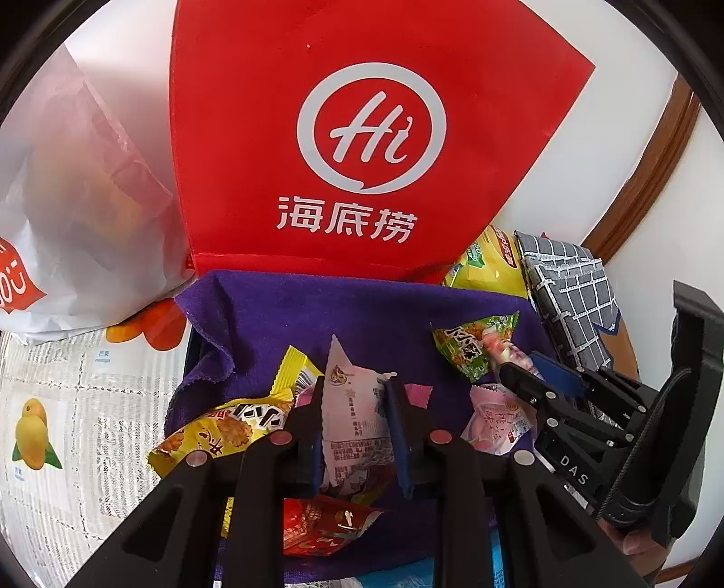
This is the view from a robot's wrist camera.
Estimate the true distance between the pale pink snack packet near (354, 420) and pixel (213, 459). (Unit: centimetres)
5.6 centimetres
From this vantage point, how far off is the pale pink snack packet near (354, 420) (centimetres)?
10.5 centimetres
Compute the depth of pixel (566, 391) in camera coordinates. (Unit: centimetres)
15.6 centimetres
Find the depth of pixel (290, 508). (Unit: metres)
0.098 metres
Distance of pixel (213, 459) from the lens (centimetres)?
6.7 centimetres
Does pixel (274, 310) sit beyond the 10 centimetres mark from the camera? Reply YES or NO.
YES
